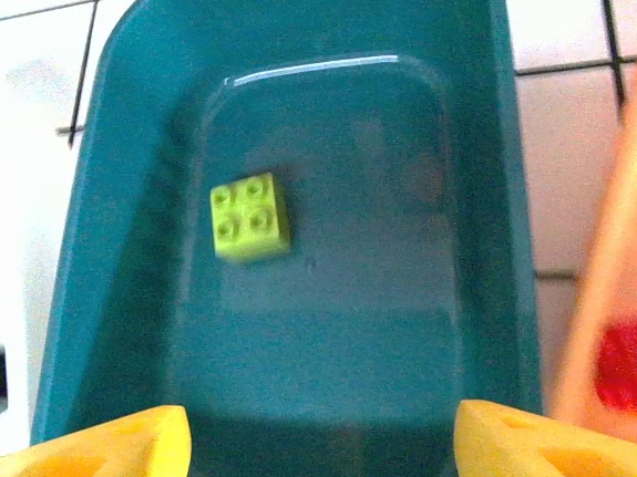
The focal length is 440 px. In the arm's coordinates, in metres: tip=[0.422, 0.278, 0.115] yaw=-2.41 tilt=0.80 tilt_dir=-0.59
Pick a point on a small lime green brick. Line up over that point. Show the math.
Small lime green brick: pixel (249, 217)
Where the gripper would land: (378, 415)
Gap right in the image ~ -0.049 m
Gap up in the image ~ 0.086 m
Image right, in the arm's axes = (cos(yaw), sin(yaw)) = (cos(-2.41), sin(-2.41)) = (-0.744, -0.668)
Image up, in the arm's axes = (-sin(yaw), cos(yaw)) = (0.668, -0.744)
Move = gap right * image right + gap up * image up = -0.049 * (-0.744, -0.668) + 0.086 * (0.668, -0.744) = (0.094, -0.031) m
Target = tip + move = (0.422, 0.278) + (0.094, -0.031) = (0.516, 0.247) m
Length of the move = sqrt(0.094**2 + (-0.031)**2) = 0.099 m
Already lined up (within 0.02 m)? 0.099 >= 0.02, so no
